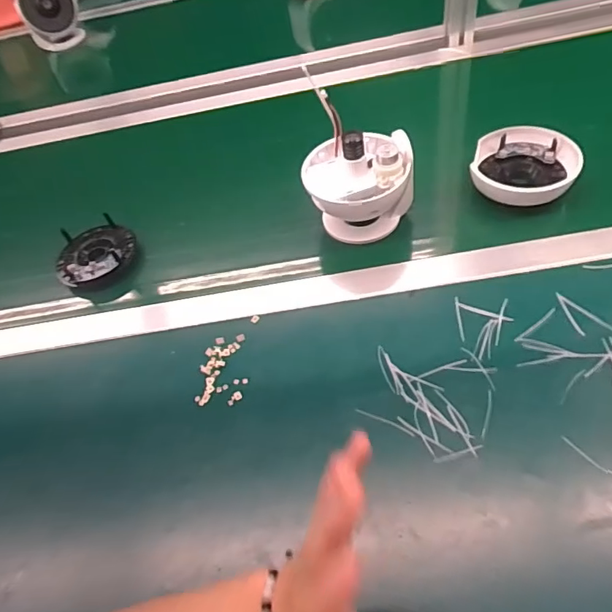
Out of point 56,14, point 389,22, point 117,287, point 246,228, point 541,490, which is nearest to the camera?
point 541,490

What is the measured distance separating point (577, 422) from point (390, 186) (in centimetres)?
29.1

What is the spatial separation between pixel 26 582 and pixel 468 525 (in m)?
0.380

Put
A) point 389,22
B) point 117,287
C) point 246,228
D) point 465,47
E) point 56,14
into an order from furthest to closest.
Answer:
point 389,22 > point 56,14 > point 465,47 > point 246,228 > point 117,287

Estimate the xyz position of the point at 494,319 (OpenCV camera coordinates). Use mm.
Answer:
(184, 13, 477)

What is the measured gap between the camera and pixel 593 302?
47.1 centimetres

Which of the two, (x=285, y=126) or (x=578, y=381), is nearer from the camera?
(x=578, y=381)

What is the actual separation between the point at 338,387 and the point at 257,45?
1403mm

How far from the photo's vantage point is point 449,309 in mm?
494

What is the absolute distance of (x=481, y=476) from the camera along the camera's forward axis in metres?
0.398

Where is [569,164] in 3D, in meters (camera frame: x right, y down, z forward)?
(0.302, -0.162, 0.561)

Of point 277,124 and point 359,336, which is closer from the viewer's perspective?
point 359,336

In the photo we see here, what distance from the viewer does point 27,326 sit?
1.818ft

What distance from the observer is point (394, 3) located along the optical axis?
1.195 metres

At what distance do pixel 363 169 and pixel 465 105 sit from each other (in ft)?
1.625

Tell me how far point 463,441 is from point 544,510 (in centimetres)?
7.6

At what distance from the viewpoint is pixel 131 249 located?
0.621 metres

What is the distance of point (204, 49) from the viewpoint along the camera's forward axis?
55.83 inches

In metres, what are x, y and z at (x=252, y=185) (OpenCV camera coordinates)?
(-0.079, -0.179, 0.727)

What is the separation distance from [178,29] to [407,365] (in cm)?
128.0

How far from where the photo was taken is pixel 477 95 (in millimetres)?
879

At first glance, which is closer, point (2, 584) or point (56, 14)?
point (2, 584)

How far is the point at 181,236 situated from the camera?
0.666 m
